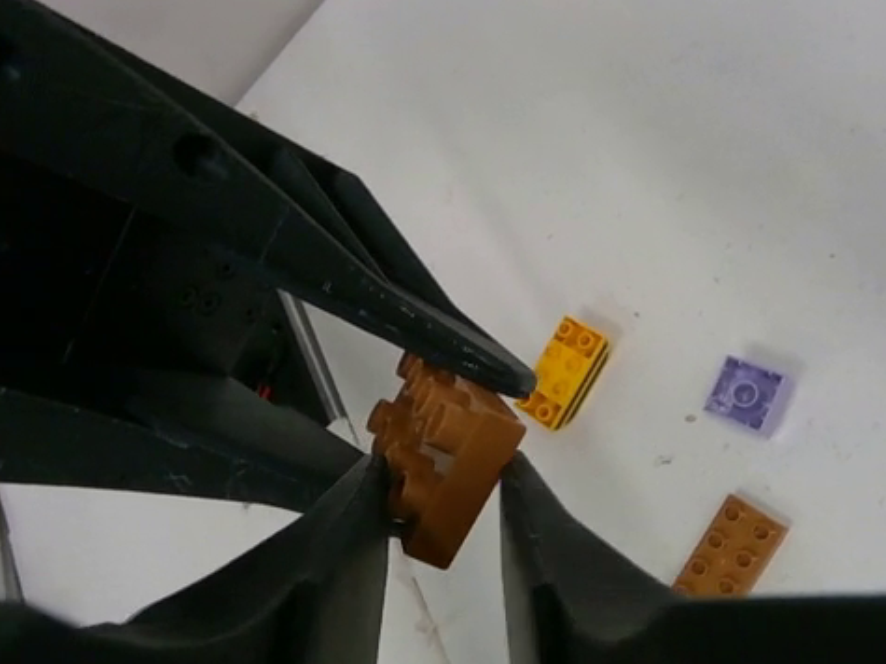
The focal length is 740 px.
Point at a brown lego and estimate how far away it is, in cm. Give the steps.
Position in the image: (450, 437)
Edge pixels: (395, 517), (470, 383)
Apparent size = sqrt((470 - 395)^2 + (517 - 383)^2) = 154 px
Physical size ≈ 3.1 cm
Depth = focal length * physical size / apparent size = 740 * 3.1 / 154 = 14.9 cm
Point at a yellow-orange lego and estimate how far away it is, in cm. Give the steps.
Position in the image: (569, 366)
Edge pixels: (538, 423), (591, 326)
Apparent size = sqrt((591 - 538)^2 + (423 - 326)^2) = 111 px
Physical size ≈ 6.4 cm
Depth = focal length * physical size / apparent size = 740 * 6.4 / 111 = 42.7 cm
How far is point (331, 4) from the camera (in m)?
0.672
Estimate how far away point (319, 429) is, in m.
0.186
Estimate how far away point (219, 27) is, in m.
0.673
